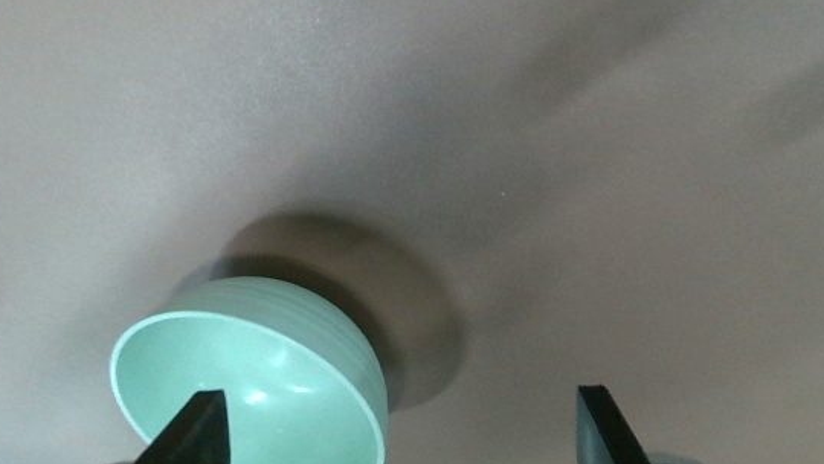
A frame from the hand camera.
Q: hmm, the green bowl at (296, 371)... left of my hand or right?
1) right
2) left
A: 2
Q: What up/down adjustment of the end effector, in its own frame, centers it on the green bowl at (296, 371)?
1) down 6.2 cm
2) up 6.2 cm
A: 1
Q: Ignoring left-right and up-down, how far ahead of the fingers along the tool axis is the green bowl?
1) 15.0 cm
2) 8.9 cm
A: 1
